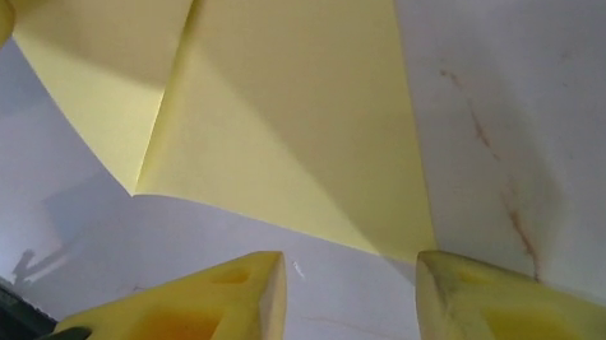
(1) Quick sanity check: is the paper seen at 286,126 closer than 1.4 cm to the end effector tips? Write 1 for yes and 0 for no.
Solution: 0
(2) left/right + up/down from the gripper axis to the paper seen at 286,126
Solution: 1.4 cm to the left, then 2.2 cm up
